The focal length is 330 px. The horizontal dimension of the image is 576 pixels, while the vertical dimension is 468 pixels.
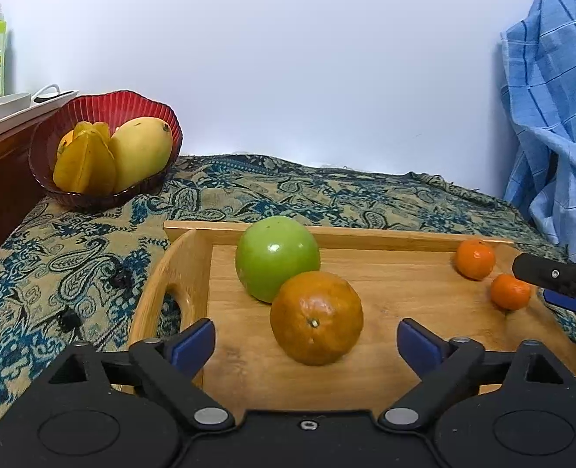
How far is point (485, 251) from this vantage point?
26.8cm

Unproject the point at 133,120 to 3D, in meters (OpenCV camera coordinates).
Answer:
(-0.186, -0.135, 0.342)

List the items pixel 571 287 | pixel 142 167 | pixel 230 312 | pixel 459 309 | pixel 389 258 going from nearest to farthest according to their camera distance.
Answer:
pixel 571 287 < pixel 230 312 < pixel 459 309 < pixel 389 258 < pixel 142 167

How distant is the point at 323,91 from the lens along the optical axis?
577 millimetres

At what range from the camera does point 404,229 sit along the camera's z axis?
0.370m

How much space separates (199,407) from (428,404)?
0.168ft

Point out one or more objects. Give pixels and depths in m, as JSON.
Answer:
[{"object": "large orange", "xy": [316, 317], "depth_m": 0.166}, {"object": "wooden tray", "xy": [397, 235], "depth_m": 0.303}, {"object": "green apple", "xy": [277, 256], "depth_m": 0.205}, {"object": "mango", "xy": [142, 152], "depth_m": 0.341}, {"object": "red bowl", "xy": [105, 108], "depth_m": 0.425}, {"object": "starfruit", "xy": [86, 165], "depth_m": 0.293}]

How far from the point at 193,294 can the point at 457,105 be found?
675 mm

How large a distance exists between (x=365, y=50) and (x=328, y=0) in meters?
0.122

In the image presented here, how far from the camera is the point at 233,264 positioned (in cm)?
25.9

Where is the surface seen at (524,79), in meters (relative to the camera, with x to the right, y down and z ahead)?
(0.534, -0.364, 0.535)

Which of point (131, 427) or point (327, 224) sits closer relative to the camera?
point (131, 427)

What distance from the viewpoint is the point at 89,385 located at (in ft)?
0.208

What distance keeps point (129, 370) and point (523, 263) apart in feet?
0.790

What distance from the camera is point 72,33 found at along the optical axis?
0.437 meters

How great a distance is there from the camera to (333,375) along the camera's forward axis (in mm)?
182

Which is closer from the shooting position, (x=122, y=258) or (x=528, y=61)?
(x=122, y=258)

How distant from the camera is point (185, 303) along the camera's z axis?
0.204m
